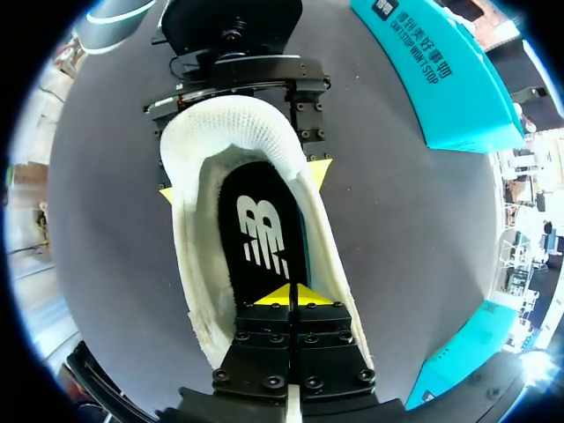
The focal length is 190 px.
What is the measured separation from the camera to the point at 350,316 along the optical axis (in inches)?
2.89

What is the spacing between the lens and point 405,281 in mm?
193

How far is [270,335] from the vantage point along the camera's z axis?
2.71 inches

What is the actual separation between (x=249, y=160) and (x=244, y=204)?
0.089 feet

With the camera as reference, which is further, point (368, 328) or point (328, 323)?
point (368, 328)

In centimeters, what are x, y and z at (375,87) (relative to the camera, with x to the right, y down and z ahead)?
(10.5, -16.7, 18.1)

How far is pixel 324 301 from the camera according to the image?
8.7 cm

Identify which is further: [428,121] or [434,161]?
[434,161]

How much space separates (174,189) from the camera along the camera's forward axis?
66mm

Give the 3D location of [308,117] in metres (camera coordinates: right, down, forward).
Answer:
(0.010, -0.068, 0.115)

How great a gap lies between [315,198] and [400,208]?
160mm

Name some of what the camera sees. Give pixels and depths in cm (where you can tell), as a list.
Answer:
- shoe (226, 131)
- black insole (259, 234): 11.6 cm

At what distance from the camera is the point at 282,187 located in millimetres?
110

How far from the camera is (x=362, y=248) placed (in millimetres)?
179

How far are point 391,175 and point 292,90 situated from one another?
14.1cm

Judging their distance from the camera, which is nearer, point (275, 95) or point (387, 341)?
point (275, 95)

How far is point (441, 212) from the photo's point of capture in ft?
0.670

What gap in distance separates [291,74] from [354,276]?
0.186 metres
